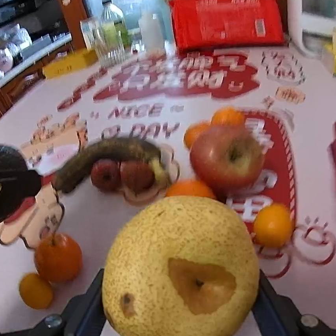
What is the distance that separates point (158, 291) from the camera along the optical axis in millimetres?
72

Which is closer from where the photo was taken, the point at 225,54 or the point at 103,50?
the point at 225,54

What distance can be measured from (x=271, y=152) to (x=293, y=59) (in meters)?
0.371

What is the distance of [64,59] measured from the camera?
0.689 meters

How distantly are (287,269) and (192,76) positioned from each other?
390mm

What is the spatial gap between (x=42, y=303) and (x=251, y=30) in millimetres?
665

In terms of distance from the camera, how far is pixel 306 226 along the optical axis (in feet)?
0.594

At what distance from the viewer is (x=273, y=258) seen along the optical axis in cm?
16.8

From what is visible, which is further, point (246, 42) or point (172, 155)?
point (246, 42)

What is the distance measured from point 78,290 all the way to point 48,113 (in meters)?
0.426

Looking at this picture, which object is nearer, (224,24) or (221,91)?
(221,91)

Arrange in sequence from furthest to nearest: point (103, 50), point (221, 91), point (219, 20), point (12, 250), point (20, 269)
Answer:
point (103, 50), point (219, 20), point (221, 91), point (12, 250), point (20, 269)

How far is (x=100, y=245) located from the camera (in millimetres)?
211

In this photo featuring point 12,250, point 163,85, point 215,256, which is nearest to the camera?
point 215,256

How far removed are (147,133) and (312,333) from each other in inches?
11.82

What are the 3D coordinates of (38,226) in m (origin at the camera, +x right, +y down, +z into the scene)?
(-0.151, 0.061, 0.245)

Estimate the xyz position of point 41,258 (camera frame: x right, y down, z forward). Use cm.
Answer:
(-10.9, 7.1, 17.2)

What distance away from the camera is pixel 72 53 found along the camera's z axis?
2.422 ft

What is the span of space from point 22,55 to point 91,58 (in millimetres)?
1131

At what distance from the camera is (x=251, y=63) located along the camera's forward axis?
0.466m

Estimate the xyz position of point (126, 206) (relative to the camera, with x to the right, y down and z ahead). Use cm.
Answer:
(-4.2, 3.8, 23.9)

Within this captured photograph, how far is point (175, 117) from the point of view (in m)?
0.343

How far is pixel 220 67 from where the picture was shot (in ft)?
1.535
